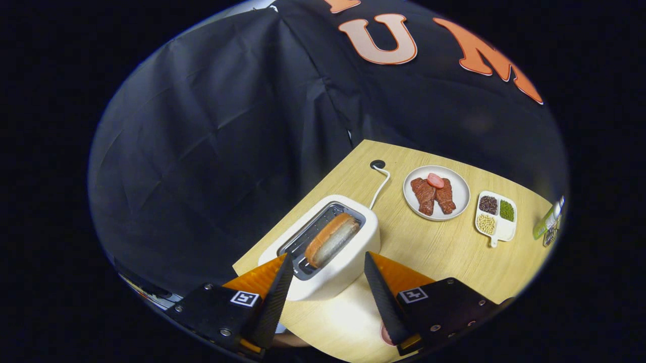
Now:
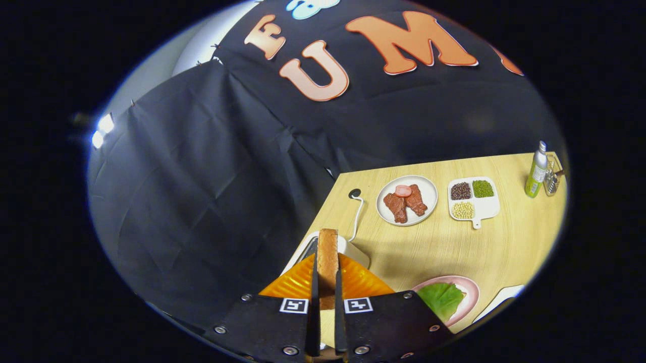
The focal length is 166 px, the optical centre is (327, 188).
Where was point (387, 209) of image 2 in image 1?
[413, 195]
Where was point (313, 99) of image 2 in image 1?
[365, 58]
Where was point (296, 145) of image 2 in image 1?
[325, 97]
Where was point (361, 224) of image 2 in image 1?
[379, 200]
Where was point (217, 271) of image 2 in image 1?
[193, 216]
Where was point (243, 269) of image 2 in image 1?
[221, 218]
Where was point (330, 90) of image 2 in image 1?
[390, 56]
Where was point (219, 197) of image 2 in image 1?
[222, 128]
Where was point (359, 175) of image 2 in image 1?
[386, 147]
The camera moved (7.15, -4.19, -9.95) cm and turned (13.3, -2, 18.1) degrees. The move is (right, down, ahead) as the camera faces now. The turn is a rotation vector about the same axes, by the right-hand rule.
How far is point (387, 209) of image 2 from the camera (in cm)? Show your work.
Match in image 1: (413, 195)
Lens distortion: too large to triangulate
Estimated depth ≈ 51.0 cm
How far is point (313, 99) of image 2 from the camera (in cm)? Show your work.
Match in image 1: (365, 58)
Lens distortion: too large to triangulate
Estimated depth ≈ 71.5 cm
